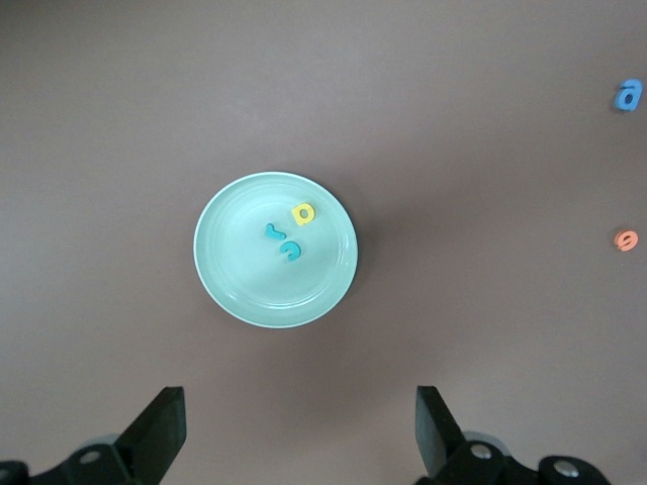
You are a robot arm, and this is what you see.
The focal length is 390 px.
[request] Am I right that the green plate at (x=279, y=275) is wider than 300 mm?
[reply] No.
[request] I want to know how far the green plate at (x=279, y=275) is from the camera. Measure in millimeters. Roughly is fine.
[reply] Around 498 mm.
